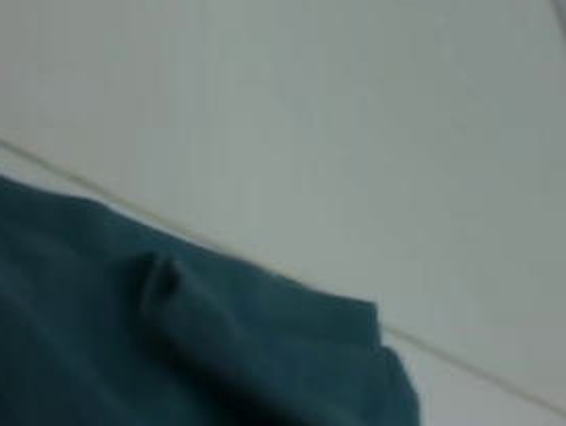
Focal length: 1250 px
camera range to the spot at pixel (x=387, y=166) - 60cm
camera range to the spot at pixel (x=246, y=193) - 48cm
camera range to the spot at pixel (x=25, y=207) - 36cm
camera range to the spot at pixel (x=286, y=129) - 53cm
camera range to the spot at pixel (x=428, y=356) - 54cm
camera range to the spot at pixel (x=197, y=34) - 50cm
